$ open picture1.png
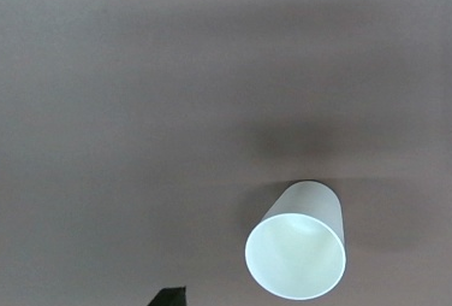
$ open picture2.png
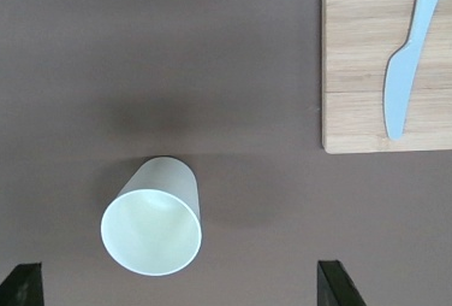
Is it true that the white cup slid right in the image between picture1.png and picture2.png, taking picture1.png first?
no
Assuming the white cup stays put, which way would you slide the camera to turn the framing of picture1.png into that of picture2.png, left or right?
right
